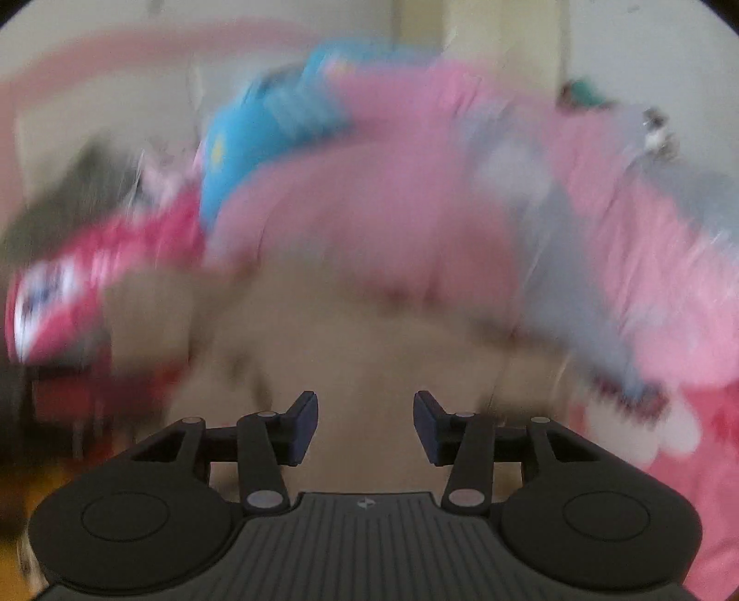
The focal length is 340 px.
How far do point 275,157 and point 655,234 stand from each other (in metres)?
0.522

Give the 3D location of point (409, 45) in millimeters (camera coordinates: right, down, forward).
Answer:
(251, -1682, 1602)

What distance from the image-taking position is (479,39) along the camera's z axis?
139.0 cm

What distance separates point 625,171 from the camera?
1.259ft

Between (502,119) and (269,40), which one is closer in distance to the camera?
(502,119)

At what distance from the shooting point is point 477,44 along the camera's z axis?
4.626 feet

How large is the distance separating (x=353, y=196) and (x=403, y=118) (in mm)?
178

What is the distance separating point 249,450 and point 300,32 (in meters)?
1.674

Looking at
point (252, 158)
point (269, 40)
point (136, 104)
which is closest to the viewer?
point (252, 158)

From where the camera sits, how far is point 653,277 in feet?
0.952

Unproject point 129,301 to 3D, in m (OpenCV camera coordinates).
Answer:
(-0.310, -0.026, 0.369)

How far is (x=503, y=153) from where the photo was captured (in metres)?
0.421

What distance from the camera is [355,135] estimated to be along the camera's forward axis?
44.5 centimetres

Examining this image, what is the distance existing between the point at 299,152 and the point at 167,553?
0.504m

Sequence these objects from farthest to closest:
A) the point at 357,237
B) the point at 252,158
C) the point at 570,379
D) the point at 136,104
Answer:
the point at 136,104 > the point at 252,158 > the point at 357,237 > the point at 570,379

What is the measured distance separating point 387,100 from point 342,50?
630mm

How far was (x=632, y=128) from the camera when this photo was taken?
0.436 m

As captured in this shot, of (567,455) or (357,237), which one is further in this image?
(357,237)

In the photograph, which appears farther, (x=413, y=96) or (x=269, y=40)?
(x=269, y=40)

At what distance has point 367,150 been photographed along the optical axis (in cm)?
44.4

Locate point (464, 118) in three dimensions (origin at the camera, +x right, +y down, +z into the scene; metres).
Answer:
(0.160, -0.338, 0.488)

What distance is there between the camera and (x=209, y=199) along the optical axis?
0.549m

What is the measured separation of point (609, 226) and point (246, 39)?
1.362 meters
